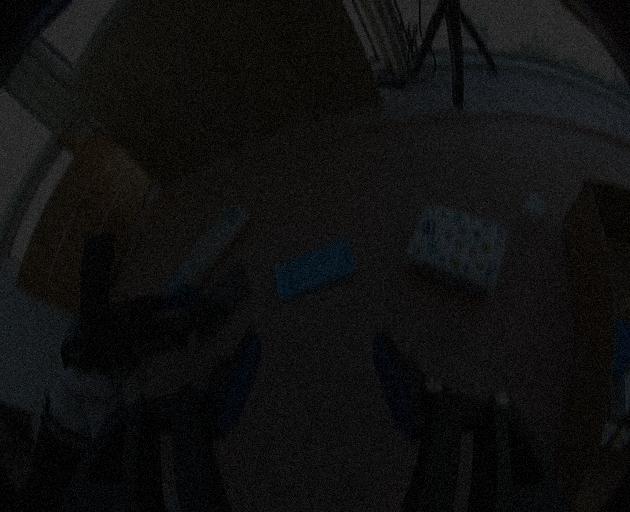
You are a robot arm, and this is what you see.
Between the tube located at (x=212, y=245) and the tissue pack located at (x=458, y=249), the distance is 25.9 centimeters.
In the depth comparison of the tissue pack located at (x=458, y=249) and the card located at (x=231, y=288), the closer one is the tissue pack.
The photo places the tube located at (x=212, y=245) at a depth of 27.9 centimeters.
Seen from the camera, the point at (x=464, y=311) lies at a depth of 15.7 centimeters.
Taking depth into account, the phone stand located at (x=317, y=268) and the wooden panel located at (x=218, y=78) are 35.0 centimeters apart.
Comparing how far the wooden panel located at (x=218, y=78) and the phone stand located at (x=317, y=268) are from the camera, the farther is the wooden panel.
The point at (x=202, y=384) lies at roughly 6.9 centimeters from the camera.
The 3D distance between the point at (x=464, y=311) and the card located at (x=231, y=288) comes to 23.5 centimeters.
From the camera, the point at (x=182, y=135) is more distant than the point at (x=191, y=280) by 11.5 centimeters.
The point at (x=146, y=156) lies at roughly 43.5 centimeters from the camera.
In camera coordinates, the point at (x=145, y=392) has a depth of 26.1 centimeters.
